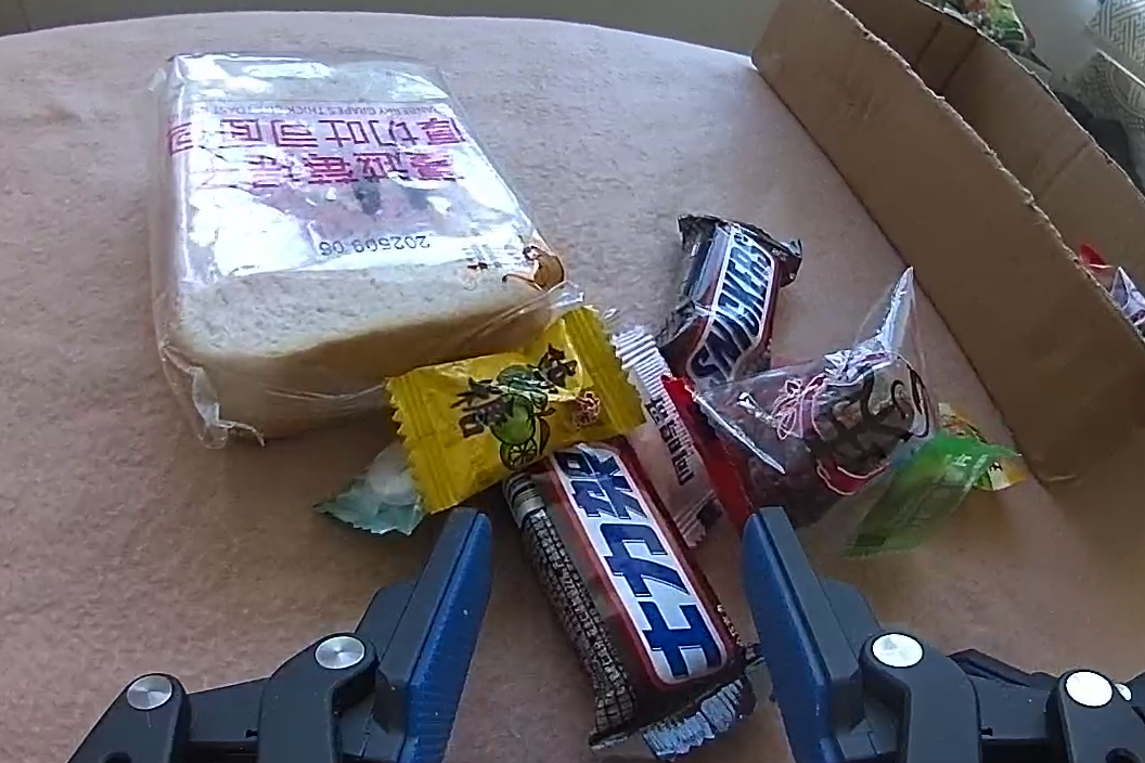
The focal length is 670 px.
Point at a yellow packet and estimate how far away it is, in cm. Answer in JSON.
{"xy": [483, 417], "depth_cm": 12.6}
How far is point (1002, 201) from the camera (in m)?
0.19
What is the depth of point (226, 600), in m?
0.11
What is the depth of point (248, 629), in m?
0.11
